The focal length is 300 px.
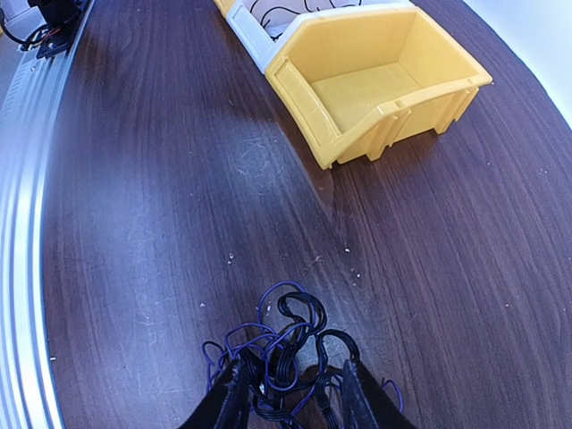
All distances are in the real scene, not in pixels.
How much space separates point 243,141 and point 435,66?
0.215m

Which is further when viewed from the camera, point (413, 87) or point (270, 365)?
point (413, 87)

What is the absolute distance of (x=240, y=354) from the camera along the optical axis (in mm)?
193

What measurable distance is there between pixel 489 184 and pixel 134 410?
0.382m

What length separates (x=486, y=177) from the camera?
26.9 centimetres

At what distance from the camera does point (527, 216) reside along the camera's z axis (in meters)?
0.254

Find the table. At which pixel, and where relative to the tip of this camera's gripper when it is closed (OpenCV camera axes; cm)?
[162,224], offset (-10.7, -4.4, 14.4)

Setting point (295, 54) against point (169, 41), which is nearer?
point (295, 54)

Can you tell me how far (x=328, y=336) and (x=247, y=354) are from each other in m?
0.060

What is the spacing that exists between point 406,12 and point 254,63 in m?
0.176

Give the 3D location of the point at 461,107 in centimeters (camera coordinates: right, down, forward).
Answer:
(15.7, -9.6, 23.6)

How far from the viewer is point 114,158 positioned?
0.849ft

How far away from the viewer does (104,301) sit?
0.208 m

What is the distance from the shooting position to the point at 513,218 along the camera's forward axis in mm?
252

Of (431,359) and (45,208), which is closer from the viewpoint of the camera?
(431,359)

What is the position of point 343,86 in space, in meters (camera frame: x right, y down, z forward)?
(0.056, -0.133, 0.298)

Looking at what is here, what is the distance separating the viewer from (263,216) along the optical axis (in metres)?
0.242

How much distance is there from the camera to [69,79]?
0.305m
